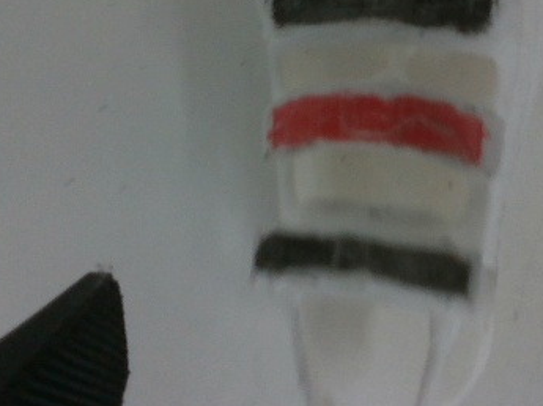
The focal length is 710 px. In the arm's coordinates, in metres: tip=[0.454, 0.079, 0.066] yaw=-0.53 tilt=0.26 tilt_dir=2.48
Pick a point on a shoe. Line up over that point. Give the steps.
Shoe: at (380, 166)
Spot straight below the gripper: (346, 307)
Offset right in the image ≈ 0.005 m
Offset up in the image ≈ 0.027 m
Image right, in the arm's axes = (cos(yaw), sin(yaw)) = (cos(-0.53), sin(-0.53)) = (0.863, -0.506)
Image up, in the arm's axes = (-sin(yaw), cos(yaw)) = (0.506, 0.863)
Move = offset right · image right + offset up · image up = 0.005 · (0.863, -0.506) + 0.027 · (0.506, 0.863) = (0.018, 0.021) m
Goal = tip + move = (0.454, 0.079) + (0.018, 0.021) = (0.472, 0.100) m
Length of the move = √(0.018² + 0.021²) = 0.028 m
Lined up before the move (within 0.02 m)? 0.028 ≥ 0.02, so no
